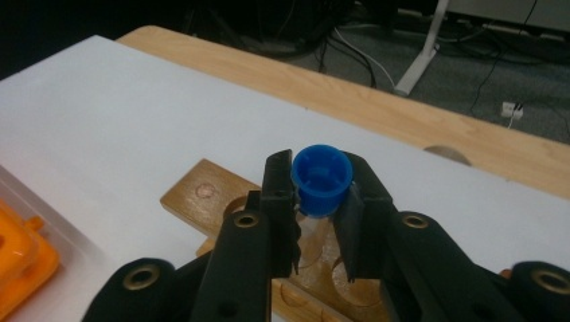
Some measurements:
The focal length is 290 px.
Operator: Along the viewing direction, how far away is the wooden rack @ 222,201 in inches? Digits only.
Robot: 5.9
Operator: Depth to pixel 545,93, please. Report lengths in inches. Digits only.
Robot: 50.8
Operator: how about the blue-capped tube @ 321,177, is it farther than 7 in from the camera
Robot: no
